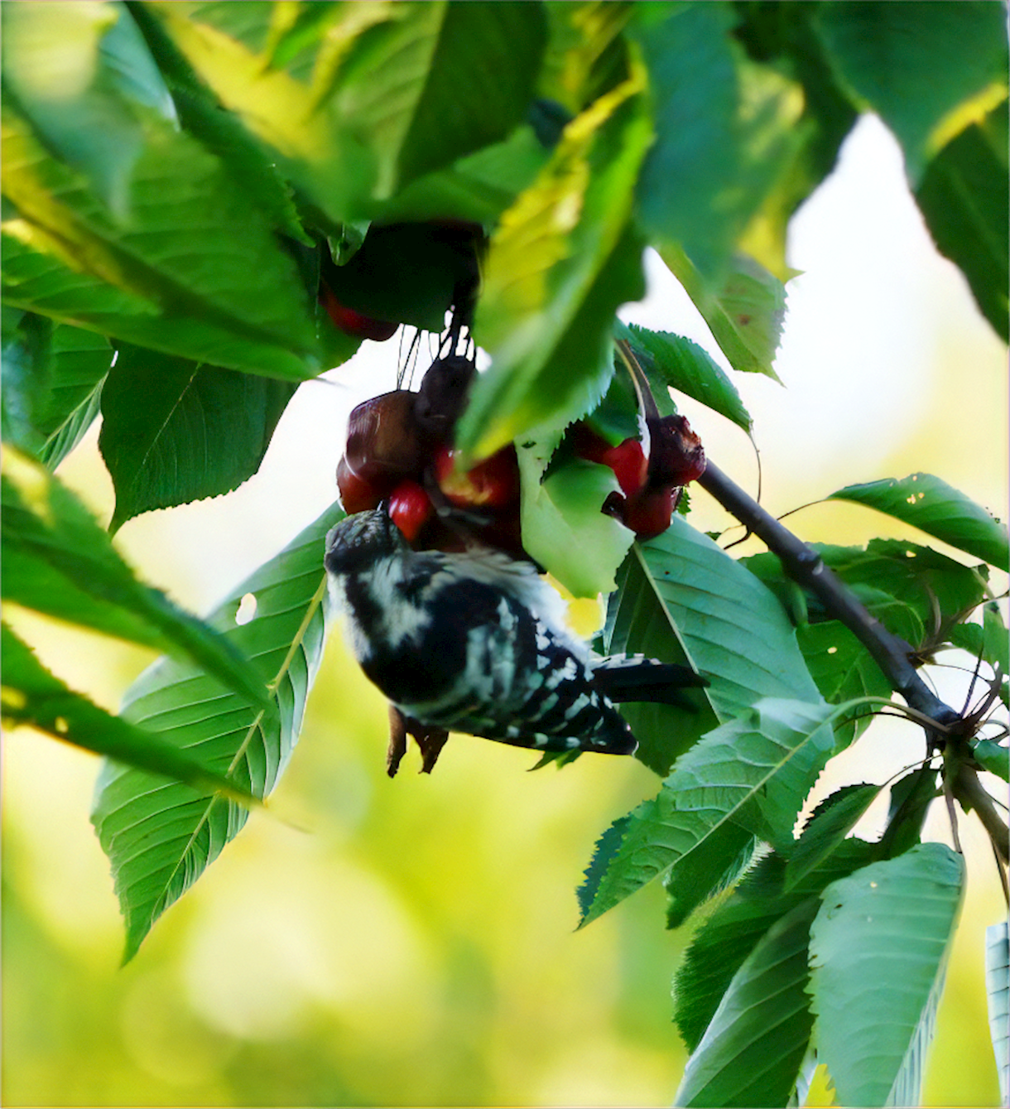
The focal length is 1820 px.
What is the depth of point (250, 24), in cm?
28.5
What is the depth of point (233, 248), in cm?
29.6
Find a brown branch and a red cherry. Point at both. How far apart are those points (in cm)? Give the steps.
Brown branch: at (830, 595), depth ≈ 51.7 cm
Red cherry: at (386, 441), depth ≈ 47.2 cm
Gap across the image ≈ 13.0 cm
Depth gap = 51.7 - 47.2 = 4.5 cm
Distance = √(gap across the image² + depth gap²) = √(13.0² + 4.5²) = 13.8 cm
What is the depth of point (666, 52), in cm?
26.8
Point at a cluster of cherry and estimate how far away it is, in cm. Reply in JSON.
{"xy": [490, 487], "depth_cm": 45.2}
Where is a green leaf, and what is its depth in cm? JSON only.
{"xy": [215, 732], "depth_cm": 49.5}
